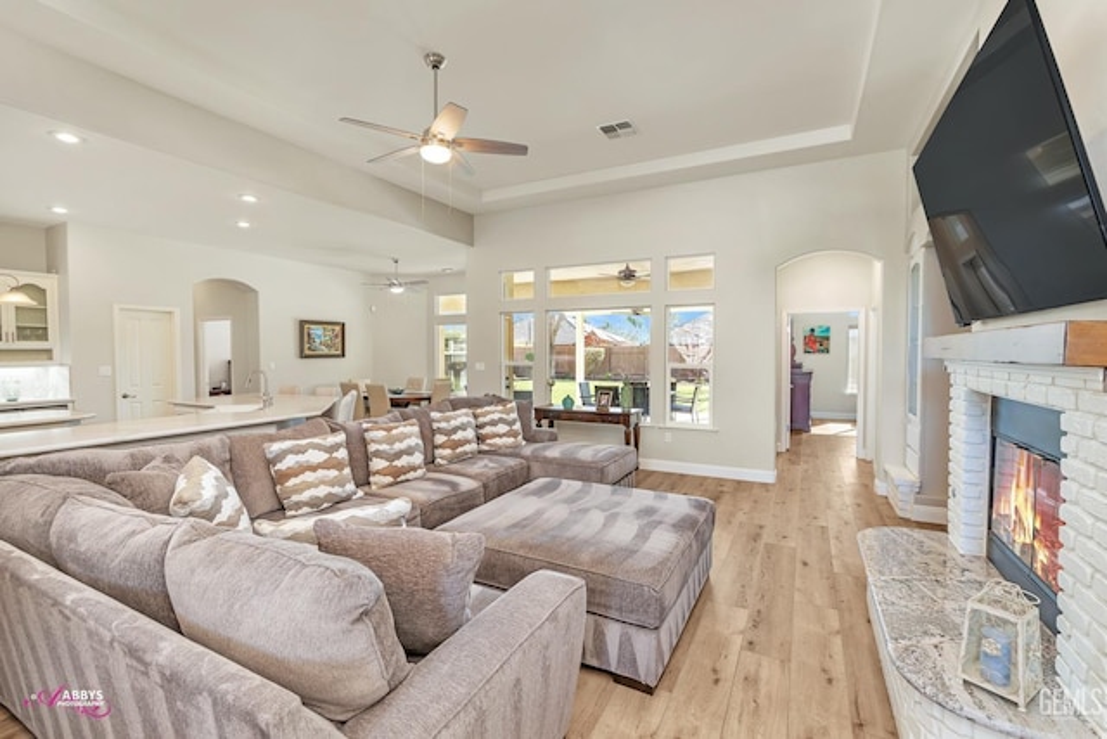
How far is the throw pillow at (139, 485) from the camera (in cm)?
197.0
